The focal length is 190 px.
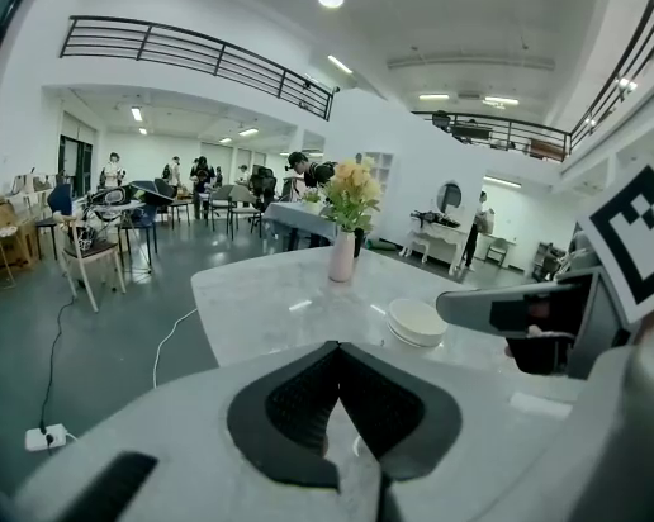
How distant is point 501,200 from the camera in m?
3.773

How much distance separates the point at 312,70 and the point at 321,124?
1685 millimetres

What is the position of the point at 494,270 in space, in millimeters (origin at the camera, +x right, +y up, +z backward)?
(3954, -286, -3610)

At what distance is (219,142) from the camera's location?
4313 mm

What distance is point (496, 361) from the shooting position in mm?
257

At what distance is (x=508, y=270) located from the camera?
3795mm

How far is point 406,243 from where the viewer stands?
11.130ft

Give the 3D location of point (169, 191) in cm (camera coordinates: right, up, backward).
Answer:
(-226.5, 94.2, -222.3)

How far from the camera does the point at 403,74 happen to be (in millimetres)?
4819

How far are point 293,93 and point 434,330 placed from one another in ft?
18.663

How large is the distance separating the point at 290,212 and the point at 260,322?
1.337 m

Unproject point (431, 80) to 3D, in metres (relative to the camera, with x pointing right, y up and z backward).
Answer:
(3.712, 6.545, -4.650)

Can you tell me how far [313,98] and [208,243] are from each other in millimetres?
4564

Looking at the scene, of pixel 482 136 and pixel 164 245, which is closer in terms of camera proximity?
pixel 164 245

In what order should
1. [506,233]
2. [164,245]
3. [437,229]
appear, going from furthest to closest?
[506,233] > [437,229] > [164,245]

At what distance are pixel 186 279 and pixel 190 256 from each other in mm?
567

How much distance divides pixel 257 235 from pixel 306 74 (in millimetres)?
4512

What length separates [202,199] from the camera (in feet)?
11.046

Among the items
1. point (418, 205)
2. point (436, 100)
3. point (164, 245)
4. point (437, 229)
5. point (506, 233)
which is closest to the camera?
point (164, 245)

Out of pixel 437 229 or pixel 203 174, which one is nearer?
pixel 437 229

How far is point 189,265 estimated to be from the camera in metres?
1.897

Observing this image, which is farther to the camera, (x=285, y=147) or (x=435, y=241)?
(x=285, y=147)

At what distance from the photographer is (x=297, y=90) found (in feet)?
11.668
